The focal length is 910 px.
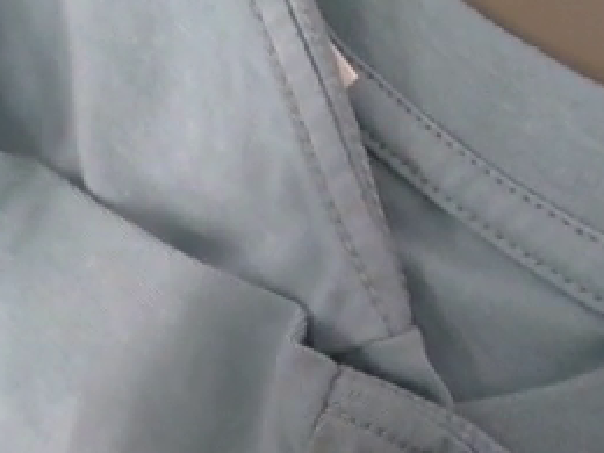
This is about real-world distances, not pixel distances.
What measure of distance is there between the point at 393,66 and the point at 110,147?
0.05m

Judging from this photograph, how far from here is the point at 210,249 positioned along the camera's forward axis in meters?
0.16

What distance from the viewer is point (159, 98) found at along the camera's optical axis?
16.4cm

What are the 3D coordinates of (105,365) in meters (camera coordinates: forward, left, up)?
(0.162, 0.036, -0.025)

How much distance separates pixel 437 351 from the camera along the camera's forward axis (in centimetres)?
14.8

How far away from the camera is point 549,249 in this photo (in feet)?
0.49

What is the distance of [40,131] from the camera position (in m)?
0.17

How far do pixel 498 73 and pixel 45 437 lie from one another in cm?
10.2

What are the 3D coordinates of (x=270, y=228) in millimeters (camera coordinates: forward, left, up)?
(155, 5, -1)

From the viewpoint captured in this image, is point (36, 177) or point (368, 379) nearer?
point (368, 379)

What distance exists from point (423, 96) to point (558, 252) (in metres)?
0.03

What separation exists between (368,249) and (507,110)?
32mm

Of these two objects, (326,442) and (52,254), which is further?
(52,254)

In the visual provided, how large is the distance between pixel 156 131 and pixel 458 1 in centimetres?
5.5

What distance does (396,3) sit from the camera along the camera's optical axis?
0.16 meters

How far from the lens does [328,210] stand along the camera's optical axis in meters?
0.15

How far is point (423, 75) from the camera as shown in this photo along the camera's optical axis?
15.9 cm

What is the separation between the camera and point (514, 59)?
0.15m

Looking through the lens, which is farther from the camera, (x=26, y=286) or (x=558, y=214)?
(x=26, y=286)

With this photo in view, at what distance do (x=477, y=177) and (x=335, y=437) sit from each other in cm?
4.9

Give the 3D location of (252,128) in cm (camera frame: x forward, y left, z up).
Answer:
(15.5, 0.9, 1.6)
